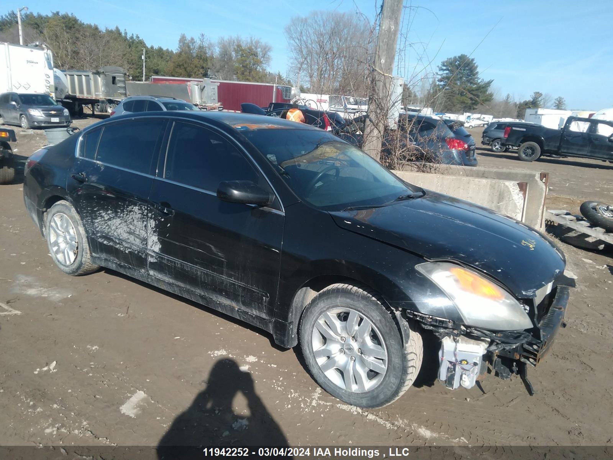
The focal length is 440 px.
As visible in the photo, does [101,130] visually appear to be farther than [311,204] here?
Yes

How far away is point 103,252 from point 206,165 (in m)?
1.48

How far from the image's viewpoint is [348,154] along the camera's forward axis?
13.1 ft

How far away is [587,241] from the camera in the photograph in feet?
21.9

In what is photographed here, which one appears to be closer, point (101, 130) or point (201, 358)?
point (201, 358)

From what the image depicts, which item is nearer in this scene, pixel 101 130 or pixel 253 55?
pixel 101 130

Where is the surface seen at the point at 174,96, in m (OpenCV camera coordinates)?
(-7.74, -7.84, 26.05)

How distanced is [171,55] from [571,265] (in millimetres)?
73722

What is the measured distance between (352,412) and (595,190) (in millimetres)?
12462

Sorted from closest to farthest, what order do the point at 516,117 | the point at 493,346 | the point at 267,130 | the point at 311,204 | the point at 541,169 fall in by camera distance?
1. the point at 493,346
2. the point at 311,204
3. the point at 267,130
4. the point at 541,169
5. the point at 516,117

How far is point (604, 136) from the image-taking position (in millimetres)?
18125

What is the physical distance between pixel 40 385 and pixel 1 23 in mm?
97357

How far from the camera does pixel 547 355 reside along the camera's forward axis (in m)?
2.75

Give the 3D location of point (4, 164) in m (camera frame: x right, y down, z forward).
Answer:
(-5.75, -1.24, 8.46)

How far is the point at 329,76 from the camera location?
300 inches

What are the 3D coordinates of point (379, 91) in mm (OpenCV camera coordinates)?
(1075, -2053, 6570)

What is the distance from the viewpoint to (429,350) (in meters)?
3.36

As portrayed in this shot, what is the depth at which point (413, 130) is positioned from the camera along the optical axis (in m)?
7.55

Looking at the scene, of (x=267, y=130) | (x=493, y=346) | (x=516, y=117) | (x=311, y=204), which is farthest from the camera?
(x=516, y=117)

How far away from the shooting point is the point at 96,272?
4789 mm

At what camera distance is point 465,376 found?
2.55 m

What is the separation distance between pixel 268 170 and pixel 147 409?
1.76m

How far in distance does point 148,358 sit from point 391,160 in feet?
16.4
